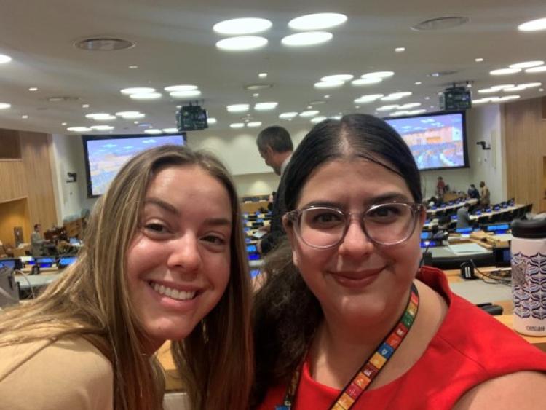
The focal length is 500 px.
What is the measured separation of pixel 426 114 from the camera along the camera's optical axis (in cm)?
2078

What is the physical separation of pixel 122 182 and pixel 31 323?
15.8 inches

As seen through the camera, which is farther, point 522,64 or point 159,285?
point 522,64

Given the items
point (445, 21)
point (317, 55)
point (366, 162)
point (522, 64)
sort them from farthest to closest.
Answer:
point (522, 64) > point (317, 55) > point (445, 21) > point (366, 162)

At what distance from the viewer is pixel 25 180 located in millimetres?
15727

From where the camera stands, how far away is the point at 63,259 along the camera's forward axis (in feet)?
21.0

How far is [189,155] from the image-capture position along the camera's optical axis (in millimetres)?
1373

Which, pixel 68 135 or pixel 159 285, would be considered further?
pixel 68 135

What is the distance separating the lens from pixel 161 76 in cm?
717

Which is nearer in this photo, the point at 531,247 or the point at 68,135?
the point at 531,247

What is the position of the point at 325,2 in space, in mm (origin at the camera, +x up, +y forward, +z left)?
(1632, 4051, -426)

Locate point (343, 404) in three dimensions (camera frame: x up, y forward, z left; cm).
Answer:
(-46, 115, -16)

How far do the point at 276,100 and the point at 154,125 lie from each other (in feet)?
20.5

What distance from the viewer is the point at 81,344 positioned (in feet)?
3.36

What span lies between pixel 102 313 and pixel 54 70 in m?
6.04

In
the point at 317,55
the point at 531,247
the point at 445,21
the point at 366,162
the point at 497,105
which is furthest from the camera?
the point at 497,105

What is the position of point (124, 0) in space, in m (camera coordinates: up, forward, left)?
(1.48, 3.64, 1.08)

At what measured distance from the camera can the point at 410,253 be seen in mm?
1106

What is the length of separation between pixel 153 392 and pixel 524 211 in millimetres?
12600

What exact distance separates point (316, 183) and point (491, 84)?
1195 centimetres

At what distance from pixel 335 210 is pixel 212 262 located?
36 cm

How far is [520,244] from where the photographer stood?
1.47 metres

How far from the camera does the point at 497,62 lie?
8484 mm
